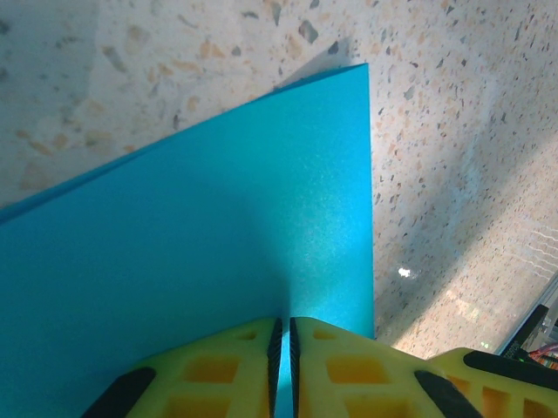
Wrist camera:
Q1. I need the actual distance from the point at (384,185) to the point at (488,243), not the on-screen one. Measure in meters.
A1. 0.127 m.

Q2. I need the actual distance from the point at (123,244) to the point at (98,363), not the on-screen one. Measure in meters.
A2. 0.024 m.

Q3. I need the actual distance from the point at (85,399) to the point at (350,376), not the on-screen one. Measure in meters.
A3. 0.051 m.

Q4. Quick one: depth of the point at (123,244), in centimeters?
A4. 5.6 cm.

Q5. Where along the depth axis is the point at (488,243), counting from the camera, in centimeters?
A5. 18.9 cm.

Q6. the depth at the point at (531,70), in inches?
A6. 5.4 in.

